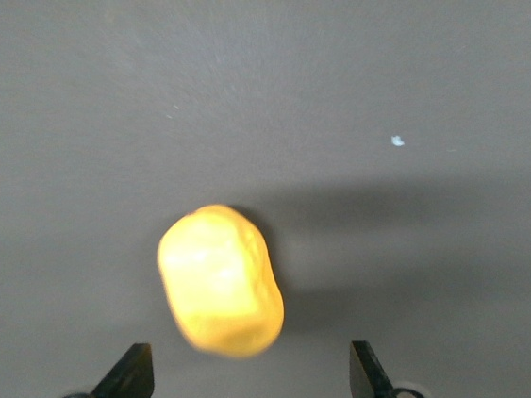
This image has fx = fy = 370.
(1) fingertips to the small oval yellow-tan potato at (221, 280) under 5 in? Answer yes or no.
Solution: Yes.
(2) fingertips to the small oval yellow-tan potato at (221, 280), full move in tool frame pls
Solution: 0.7 in left, 1.4 in up, 1.1 in forward.
